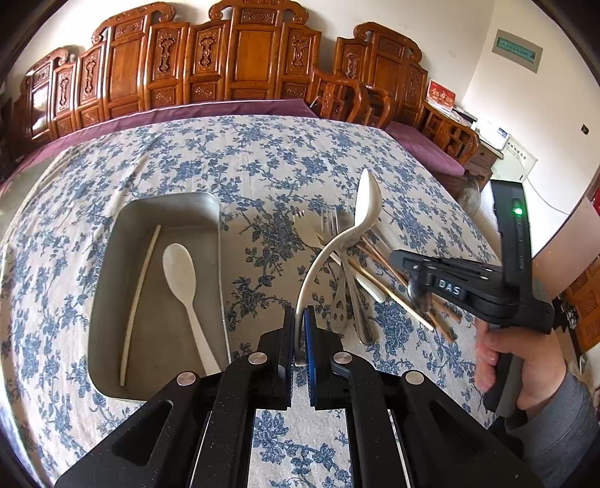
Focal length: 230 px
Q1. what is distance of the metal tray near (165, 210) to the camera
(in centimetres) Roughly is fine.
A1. About 24 centimetres from the camera.

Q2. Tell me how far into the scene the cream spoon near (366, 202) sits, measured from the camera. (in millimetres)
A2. Approximately 138 millimetres.

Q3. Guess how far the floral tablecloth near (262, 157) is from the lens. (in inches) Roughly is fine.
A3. Estimated at 16 inches.

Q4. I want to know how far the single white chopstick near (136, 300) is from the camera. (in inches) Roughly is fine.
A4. Somewhere near 8 inches.

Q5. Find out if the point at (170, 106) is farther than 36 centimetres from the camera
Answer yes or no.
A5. yes

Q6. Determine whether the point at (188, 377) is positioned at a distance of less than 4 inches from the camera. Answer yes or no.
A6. yes

